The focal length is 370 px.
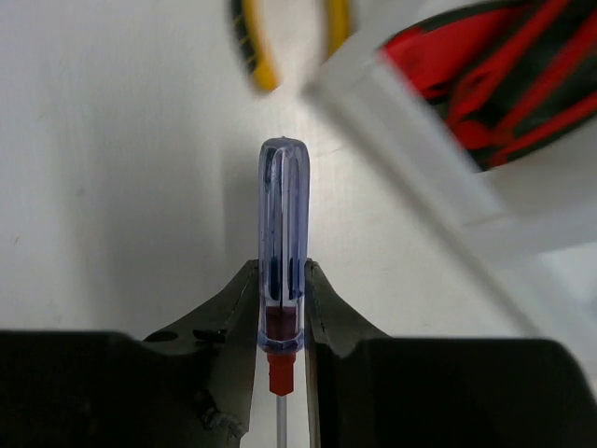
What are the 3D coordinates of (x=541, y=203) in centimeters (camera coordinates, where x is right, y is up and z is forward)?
(10.9, 1.2, 16.2)

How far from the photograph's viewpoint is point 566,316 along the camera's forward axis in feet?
0.631

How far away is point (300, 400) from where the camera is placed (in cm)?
5.5

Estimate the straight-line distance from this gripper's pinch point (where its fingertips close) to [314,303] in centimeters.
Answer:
5.2

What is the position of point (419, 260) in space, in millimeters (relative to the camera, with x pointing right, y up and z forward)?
(71, -18, 214)

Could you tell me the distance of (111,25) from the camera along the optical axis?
16.6 centimetres

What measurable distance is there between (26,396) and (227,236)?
0.165 m

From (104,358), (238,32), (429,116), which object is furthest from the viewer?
(238,32)

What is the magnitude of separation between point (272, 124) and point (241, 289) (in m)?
0.105

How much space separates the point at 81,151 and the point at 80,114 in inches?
0.69

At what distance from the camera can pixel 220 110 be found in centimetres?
18.1

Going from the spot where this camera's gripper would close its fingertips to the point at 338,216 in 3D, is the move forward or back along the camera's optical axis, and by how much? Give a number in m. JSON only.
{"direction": "forward", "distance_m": 0.052}

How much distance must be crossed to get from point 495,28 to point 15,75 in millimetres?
219

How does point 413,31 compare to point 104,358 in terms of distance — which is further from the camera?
point 413,31

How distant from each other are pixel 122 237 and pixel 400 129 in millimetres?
146

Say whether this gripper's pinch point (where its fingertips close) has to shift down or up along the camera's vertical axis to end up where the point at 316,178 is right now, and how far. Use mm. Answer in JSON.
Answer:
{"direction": "up", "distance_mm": 44}

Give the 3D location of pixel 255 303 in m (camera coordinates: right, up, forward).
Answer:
(-0.012, -0.020, 0.098)

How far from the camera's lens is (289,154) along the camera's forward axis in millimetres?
118

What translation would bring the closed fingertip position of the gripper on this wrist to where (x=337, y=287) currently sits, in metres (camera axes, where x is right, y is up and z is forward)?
(0.028, -0.016, 0.060)

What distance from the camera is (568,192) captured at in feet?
0.508

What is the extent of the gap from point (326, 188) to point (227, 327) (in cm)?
12.7

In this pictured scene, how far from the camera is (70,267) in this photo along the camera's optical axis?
185 millimetres

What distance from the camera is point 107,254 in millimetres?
186

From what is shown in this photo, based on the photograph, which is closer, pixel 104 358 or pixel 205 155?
pixel 104 358

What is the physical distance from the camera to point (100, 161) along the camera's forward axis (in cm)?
17.7

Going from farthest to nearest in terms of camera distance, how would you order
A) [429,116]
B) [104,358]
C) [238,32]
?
1. [238,32]
2. [429,116]
3. [104,358]
